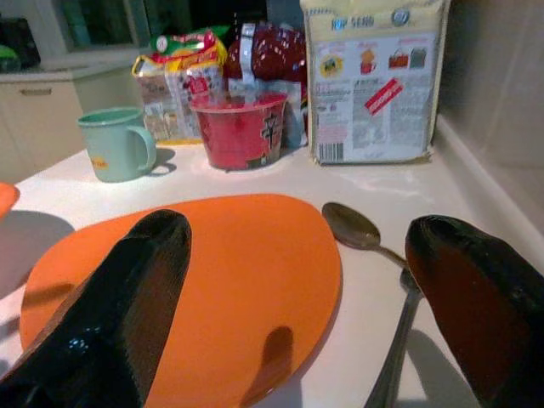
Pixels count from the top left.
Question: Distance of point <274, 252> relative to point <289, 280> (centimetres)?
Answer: Approx. 3.7cm.

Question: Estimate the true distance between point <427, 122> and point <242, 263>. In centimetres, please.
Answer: Approx. 27.6cm.

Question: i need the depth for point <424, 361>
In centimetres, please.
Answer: Approx. 18.9cm.

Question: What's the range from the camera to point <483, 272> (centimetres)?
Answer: Approx. 7.0cm.

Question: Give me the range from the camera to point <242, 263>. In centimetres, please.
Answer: Approx. 26.8cm.

